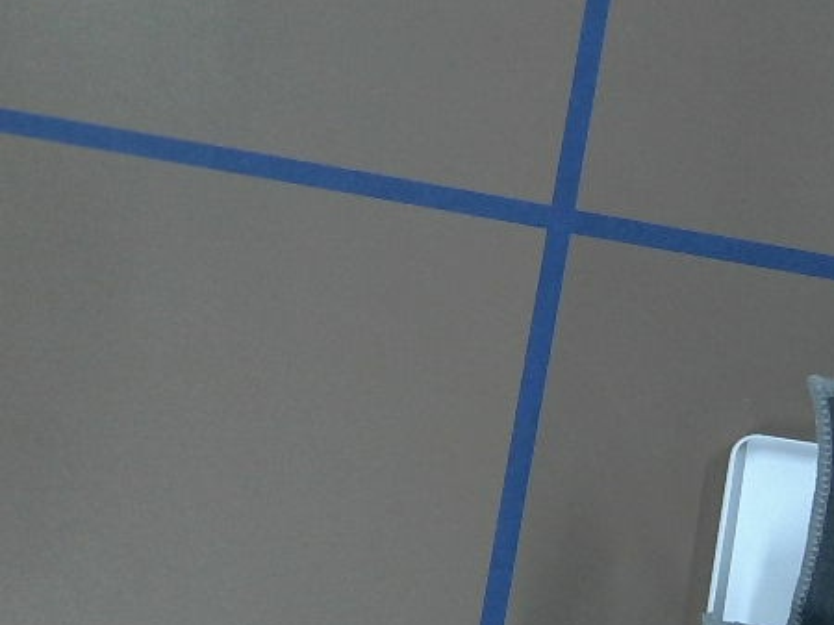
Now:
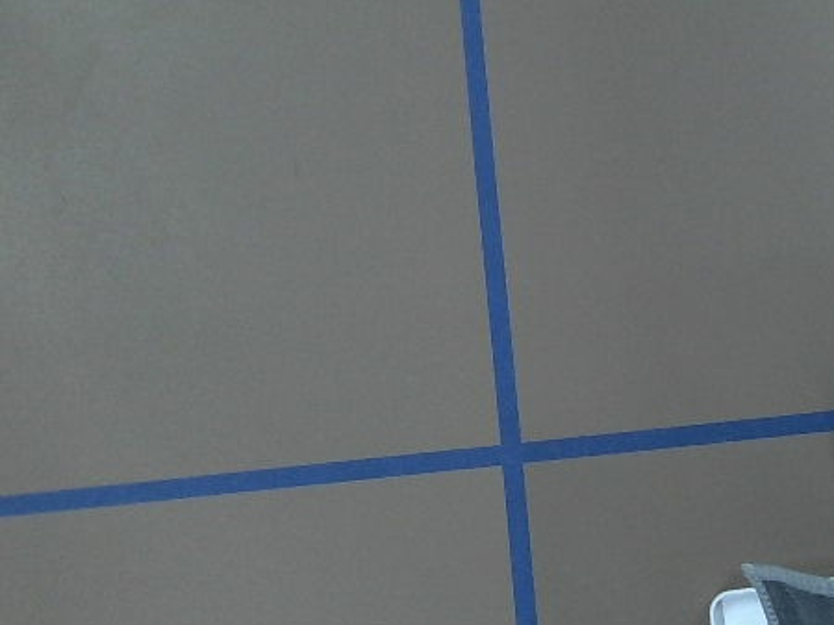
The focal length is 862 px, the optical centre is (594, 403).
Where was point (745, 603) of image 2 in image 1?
[773, 453]
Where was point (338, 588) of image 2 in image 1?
[330, 313]
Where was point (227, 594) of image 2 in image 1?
[205, 285]
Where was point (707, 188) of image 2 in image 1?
out of view
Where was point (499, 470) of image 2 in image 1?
[542, 233]
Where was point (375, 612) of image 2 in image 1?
[364, 351]
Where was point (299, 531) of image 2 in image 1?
[303, 238]
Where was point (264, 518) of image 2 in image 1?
[267, 213]
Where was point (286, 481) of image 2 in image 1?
[302, 178]
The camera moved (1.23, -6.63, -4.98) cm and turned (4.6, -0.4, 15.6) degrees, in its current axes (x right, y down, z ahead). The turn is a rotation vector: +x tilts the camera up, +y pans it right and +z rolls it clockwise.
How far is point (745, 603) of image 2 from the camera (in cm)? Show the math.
In image 1: (773, 453)
Lens distortion: small
Without the rotation = (773, 453) rotated by (-4.6, 0.4, -15.6) degrees = (797, 471)
Shift in y = 471 - 603 = -132 px
Pixels from centre = 471 - 403 = 68 px
Depth = (focal length × move down - pixels from centre × move ahead) / shift = (862 × (-6.63) - 68 × (-4.98)) / (-132) = (-5715.06 - (-338.64)) / (-132) = -5376.42 / (-132) = 40.7 cm
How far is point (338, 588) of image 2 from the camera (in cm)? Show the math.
In image 1: (330, 313)
Lens distortion: small
Without the rotation = (330, 313) rotated by (-4.6, 0.4, -15.6) degrees = (332, 455)
Shift in y = 455 - 588 = -133 px
Pixels from centre = 455 - 403 = 52 px
Depth = (focal length × move down - pixels from centre × move ahead) / shift = (862 × (-6.63) - 52 × (-4.98)) / (-133) = (-5715.06 - (-258.96)) / (-133) = -5456.1 / (-133) = 41.0 cm
